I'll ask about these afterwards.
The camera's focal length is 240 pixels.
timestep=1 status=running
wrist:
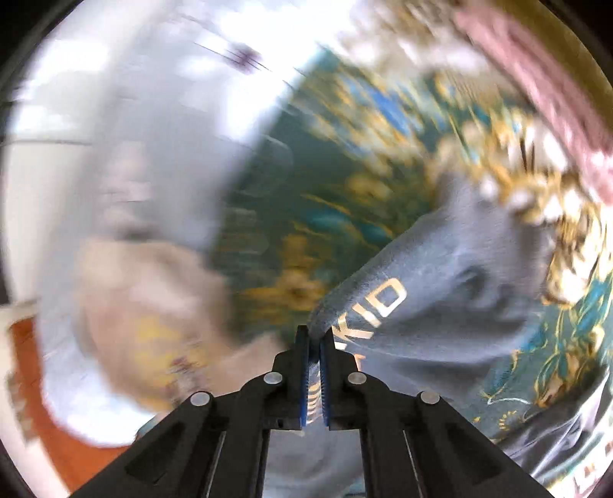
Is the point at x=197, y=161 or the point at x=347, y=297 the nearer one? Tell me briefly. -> The point at x=347, y=297.
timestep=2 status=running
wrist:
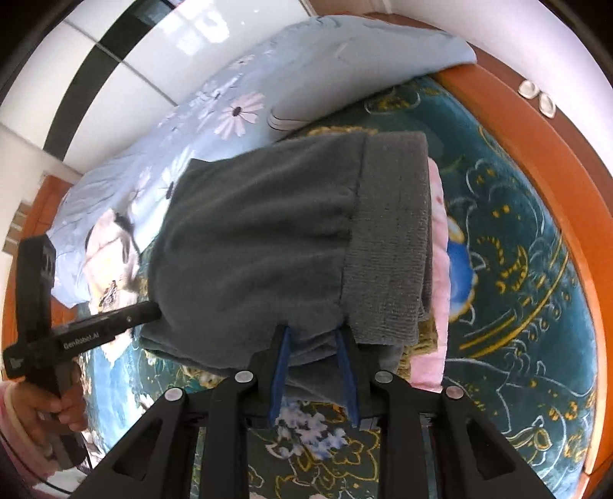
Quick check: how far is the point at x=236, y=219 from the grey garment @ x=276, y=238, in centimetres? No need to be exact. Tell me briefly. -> Roughly 3 centimeters in a straight line.
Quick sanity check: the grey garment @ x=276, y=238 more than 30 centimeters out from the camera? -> No
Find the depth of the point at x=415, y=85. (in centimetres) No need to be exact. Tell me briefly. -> 26 centimeters from the camera.
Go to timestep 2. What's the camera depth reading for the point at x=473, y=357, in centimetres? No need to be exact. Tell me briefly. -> Roughly 16 centimeters.
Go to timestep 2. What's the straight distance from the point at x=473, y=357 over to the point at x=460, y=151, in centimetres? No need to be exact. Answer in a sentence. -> It comes to 22 centimeters.
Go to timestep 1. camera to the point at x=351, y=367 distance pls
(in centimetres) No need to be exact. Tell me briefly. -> Roughly 8 centimeters from the viewpoint.
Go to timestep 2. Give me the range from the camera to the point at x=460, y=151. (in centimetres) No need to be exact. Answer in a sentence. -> I'd estimate 21 centimeters.
